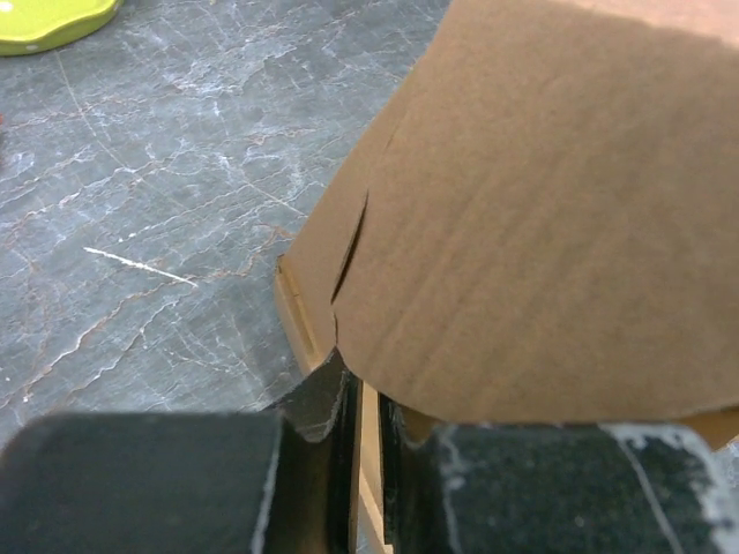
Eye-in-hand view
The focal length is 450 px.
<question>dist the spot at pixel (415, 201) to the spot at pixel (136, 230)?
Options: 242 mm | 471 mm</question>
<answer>242 mm</answer>
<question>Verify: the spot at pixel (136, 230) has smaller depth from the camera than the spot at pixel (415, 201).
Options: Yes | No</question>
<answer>No</answer>
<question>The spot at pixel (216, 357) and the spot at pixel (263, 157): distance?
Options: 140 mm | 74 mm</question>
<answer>140 mm</answer>
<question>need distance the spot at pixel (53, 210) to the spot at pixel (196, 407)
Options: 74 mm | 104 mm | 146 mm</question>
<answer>146 mm</answer>
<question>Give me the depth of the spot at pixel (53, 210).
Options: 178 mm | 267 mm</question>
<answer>267 mm</answer>
